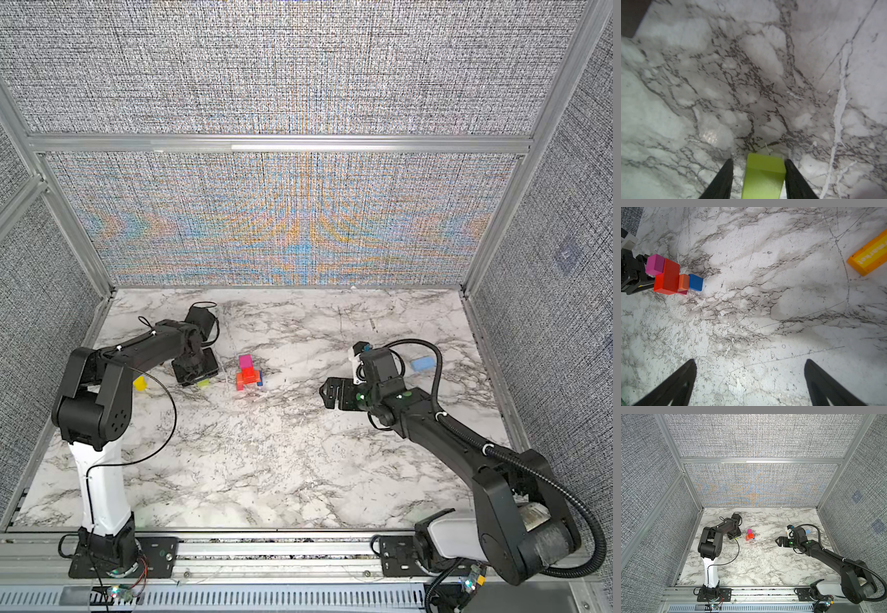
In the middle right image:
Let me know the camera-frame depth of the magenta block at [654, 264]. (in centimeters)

Maybe 20.0 cm.

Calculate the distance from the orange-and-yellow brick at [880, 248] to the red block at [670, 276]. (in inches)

Around 12.8 in.

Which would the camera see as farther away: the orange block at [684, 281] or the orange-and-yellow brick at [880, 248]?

Looks like the orange block.

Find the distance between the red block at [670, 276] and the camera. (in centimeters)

Approximately 22.0 cm.

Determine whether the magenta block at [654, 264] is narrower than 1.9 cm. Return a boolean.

false

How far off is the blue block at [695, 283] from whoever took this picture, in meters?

Maybe 0.253 m.

